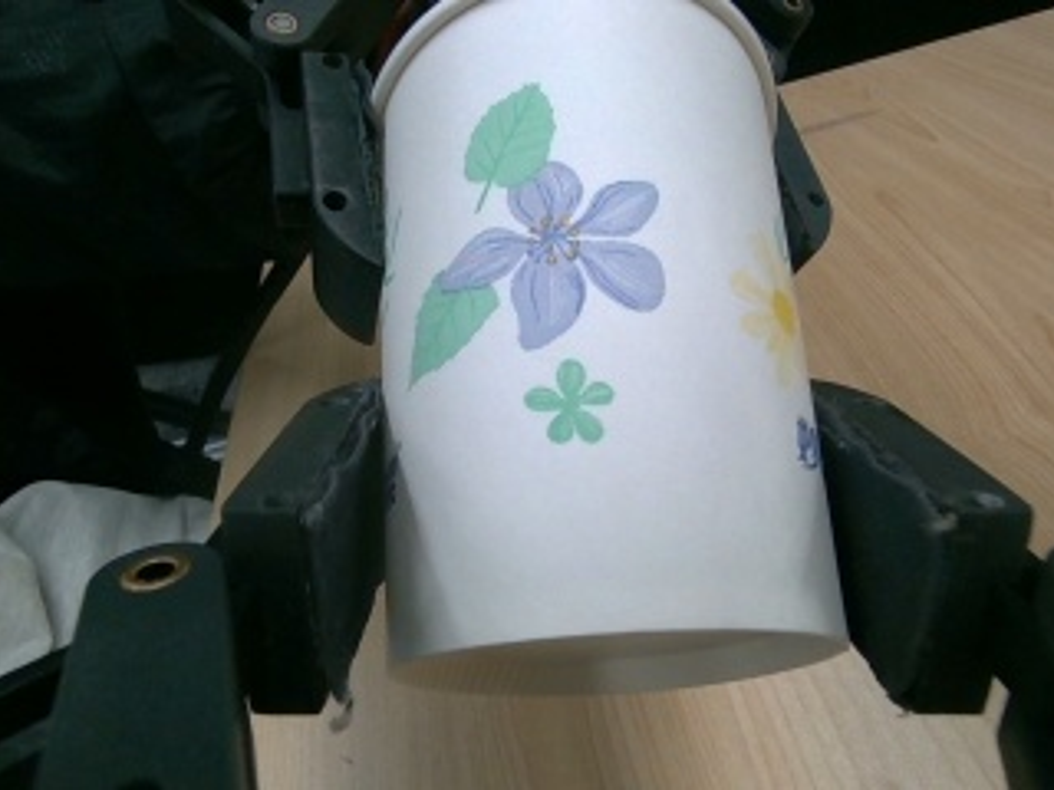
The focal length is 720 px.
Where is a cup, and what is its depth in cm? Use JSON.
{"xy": [601, 347], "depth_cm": 7.5}
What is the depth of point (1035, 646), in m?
0.061
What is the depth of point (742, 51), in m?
0.099
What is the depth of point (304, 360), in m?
0.375
